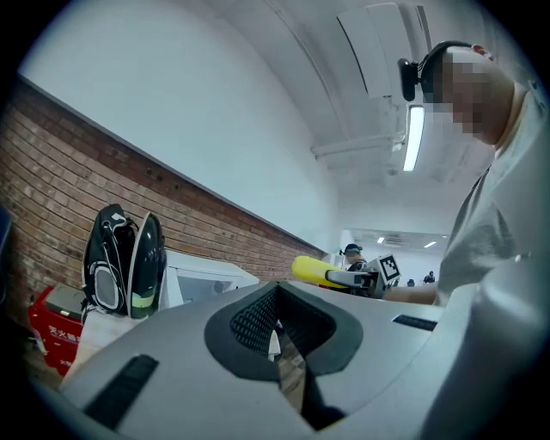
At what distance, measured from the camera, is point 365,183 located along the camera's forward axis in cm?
273.3

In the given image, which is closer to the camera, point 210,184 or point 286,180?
point 210,184

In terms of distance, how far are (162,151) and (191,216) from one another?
42.0cm

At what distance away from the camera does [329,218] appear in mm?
2550

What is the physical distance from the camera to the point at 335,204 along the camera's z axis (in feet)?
9.52

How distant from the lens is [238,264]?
3.518 feet

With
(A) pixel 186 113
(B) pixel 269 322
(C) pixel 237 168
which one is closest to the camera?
(B) pixel 269 322

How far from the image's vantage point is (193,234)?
777 millimetres

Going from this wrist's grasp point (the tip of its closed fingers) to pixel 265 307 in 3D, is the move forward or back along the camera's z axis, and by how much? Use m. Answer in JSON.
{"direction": "back", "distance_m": 0.026}

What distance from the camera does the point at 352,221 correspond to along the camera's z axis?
2.71 m

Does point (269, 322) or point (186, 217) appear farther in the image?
point (186, 217)

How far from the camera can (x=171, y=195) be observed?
2.139 ft

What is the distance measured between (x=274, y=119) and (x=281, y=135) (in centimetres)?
17.3

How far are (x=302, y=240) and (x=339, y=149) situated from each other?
1.39 metres

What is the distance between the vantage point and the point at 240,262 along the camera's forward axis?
42.67 inches

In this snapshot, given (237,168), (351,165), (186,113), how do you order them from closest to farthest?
(186,113) → (237,168) → (351,165)

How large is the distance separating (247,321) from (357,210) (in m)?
3.28

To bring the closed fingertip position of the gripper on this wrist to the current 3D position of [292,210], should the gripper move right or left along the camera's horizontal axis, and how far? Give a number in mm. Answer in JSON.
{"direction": "right", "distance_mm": 182}

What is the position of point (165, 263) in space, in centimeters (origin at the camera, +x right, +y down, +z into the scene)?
(-43.0, 17.1, 40.3)

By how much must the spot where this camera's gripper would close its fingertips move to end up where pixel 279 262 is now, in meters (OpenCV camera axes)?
(0.041, 0.471, 1.427)

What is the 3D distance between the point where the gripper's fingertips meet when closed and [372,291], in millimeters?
256

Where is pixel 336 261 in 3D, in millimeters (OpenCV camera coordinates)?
(1514, 1050, 2985)

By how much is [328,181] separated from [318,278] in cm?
255.5

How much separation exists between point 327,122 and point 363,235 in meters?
4.94

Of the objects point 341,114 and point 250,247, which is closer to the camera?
point 250,247

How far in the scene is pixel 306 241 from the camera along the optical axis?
1766 mm

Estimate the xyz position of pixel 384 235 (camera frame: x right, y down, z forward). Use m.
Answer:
(4.421, 0.661, 4.356)
